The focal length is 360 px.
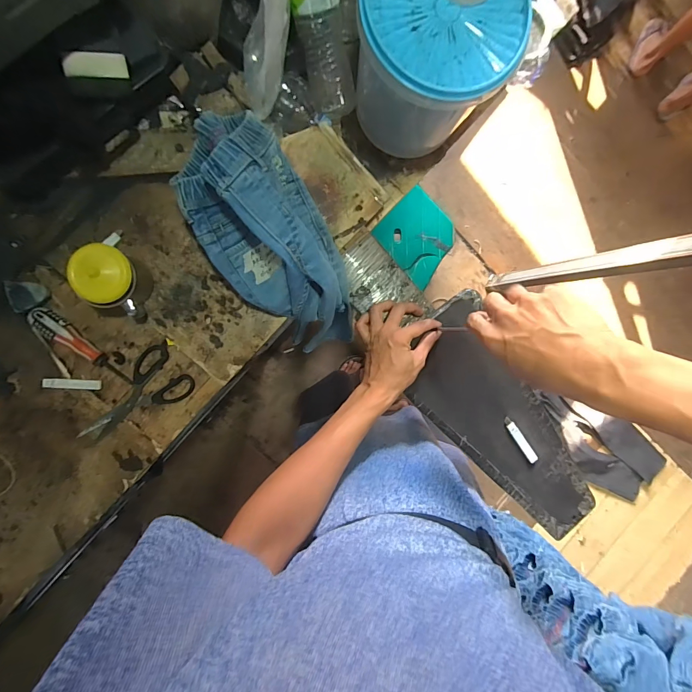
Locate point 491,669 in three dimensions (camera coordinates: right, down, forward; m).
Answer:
(0.101, 0.224, 0.249)

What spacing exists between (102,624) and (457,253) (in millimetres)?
1572

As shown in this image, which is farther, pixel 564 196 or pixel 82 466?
pixel 564 196

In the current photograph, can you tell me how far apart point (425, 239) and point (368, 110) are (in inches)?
20.43

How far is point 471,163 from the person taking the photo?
1.615m

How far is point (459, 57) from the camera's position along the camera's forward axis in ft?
1.351

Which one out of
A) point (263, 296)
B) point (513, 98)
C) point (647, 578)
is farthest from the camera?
point (647, 578)

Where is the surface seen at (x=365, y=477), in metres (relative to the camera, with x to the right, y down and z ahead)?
(0.027, 0.182, 0.498)

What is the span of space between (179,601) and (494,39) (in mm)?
652

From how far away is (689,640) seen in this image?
2.398 ft

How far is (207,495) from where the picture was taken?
1396 mm

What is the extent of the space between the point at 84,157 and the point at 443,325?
0.608 m

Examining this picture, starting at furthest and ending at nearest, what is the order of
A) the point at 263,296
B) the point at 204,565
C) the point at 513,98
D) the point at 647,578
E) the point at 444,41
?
the point at 647,578
the point at 513,98
the point at 263,296
the point at 444,41
the point at 204,565

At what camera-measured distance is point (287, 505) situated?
1.379 feet

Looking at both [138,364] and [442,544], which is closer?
[442,544]

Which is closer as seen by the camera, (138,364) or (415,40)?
(415,40)

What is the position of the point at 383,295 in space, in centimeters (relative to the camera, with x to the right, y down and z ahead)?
(6.0, -8.0, 57.0)

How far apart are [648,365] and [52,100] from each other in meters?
0.728

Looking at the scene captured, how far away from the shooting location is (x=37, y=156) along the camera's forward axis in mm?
505

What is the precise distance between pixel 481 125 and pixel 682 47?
113.3 cm

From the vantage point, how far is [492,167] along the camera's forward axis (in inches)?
63.92

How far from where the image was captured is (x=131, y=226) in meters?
0.581

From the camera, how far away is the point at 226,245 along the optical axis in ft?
1.708
